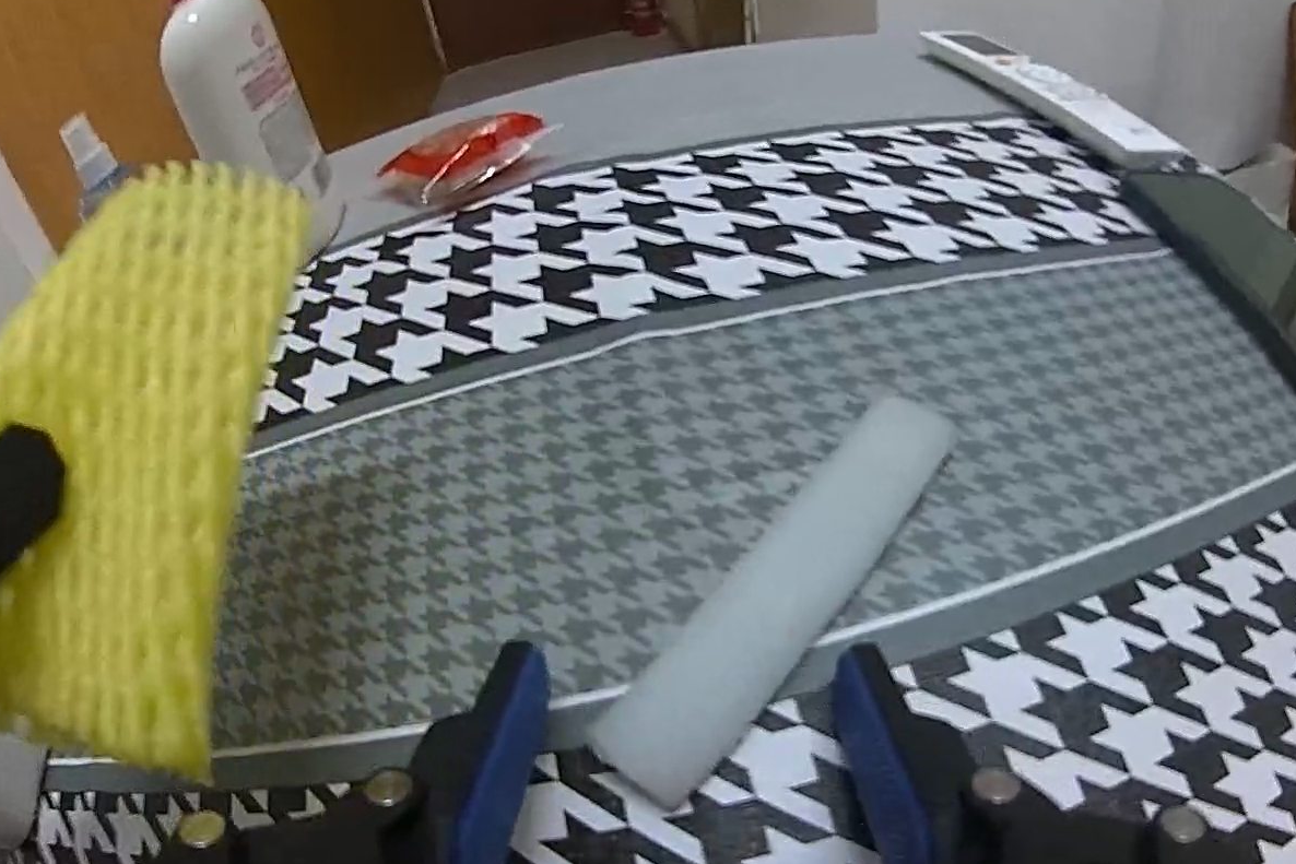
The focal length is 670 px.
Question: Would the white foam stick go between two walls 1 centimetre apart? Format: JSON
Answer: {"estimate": false}

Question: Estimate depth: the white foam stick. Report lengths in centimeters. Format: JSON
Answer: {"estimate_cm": 12.1}

